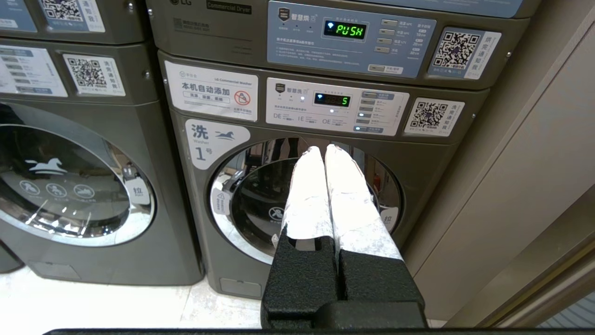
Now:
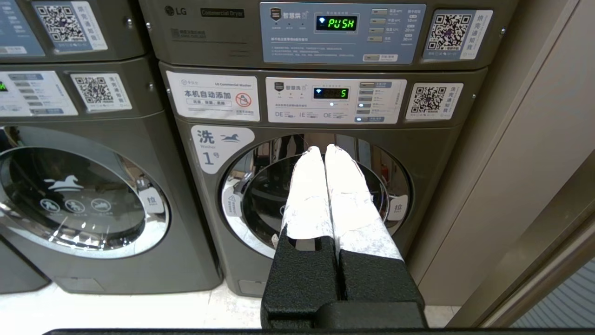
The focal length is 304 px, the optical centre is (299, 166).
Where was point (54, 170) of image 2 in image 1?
[38, 151]
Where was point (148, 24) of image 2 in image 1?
[150, 10]
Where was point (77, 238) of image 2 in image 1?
[56, 223]
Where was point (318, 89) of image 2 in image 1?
[319, 94]
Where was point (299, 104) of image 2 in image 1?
[299, 108]
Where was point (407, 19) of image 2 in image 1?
[416, 33]
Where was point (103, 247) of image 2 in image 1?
[83, 234]
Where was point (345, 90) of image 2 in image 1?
[346, 98]
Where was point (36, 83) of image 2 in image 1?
[25, 60]
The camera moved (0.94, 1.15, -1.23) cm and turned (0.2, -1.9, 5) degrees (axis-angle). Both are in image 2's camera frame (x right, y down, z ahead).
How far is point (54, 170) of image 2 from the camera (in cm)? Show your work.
Match in image 1: (38, 151)
Lens distortion: small
With the camera's turn undone = (38, 151) rotated by (-0.2, 1.9, -5) degrees = (55, 174)
Disparity in y = 174 − 170 = 4 px, too small to triangulate
Depth by eye ≈ 79.9 cm
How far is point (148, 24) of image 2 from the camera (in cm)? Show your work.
Match in image 1: (150, 10)
Lens distortion: small
With the camera's turn undone = (150, 10) rotated by (-0.2, 1.9, -5) degrees = (150, 27)
Disparity in y = 27 − 24 = 3 px, too small to triangulate
Depth by eye ≈ 56.0 cm
